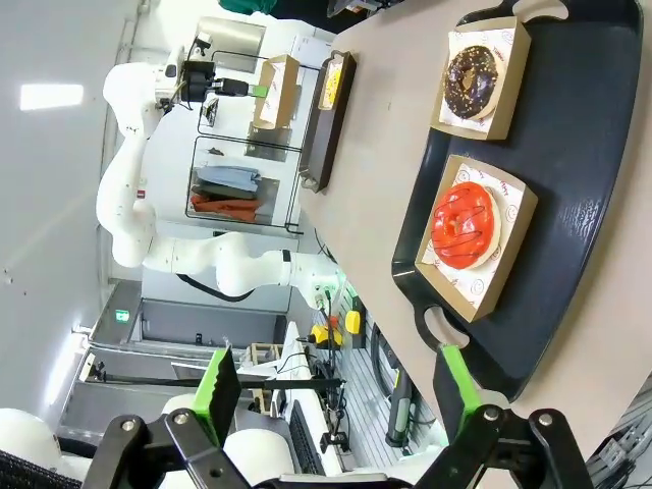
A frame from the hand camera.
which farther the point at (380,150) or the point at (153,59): the point at (153,59)
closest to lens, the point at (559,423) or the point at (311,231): the point at (559,423)
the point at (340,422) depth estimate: 1008 millimeters
